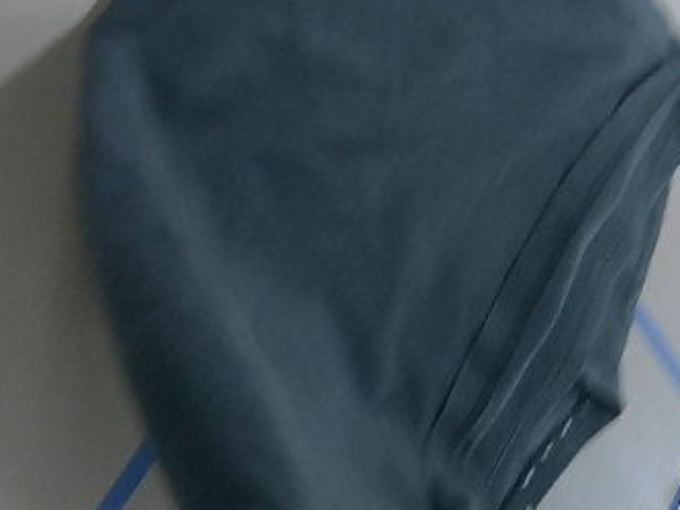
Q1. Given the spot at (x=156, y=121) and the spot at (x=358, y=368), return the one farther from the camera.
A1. The spot at (x=358, y=368)

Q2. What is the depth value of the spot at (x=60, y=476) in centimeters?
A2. 35.5 centimeters

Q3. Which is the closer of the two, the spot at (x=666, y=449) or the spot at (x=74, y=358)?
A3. The spot at (x=74, y=358)

